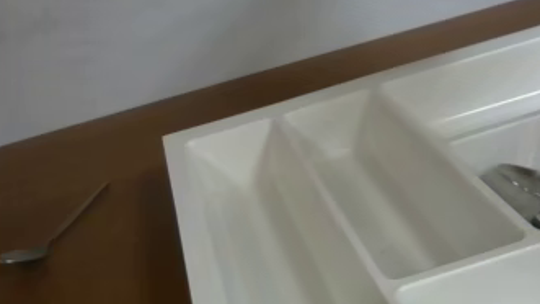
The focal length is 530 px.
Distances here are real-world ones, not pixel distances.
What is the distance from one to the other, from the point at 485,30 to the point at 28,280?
1.729 feet

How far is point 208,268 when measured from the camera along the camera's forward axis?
28.1cm

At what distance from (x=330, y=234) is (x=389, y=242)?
0.186 ft

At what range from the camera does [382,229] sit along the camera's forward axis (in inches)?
14.25

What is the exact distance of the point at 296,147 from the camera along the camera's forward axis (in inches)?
14.88

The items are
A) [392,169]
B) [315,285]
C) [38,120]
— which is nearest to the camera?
[315,285]

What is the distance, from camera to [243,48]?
1.984ft

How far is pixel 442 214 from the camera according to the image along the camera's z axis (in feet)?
1.112

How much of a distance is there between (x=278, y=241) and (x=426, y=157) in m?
0.114

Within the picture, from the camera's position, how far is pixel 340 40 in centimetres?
62.9

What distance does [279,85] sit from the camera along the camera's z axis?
586mm

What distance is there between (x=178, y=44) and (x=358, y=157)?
0.261 meters

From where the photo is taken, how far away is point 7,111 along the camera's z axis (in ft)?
1.885

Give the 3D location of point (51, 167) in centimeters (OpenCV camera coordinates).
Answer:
(-22.3, 1.6, 52.8)

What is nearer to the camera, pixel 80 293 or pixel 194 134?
pixel 80 293

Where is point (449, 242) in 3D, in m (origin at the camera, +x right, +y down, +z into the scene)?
(0.111, 0.056, 0.332)

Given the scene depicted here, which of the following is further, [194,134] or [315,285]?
[194,134]

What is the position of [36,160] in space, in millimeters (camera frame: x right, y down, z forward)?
(-246, 9, 545)

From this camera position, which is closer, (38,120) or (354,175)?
(354,175)

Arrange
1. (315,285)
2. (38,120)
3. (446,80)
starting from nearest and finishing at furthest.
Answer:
(315,285) → (446,80) → (38,120)

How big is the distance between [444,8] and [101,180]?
437mm

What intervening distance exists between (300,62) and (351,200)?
10.73 inches

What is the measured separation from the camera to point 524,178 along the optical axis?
34.7 cm
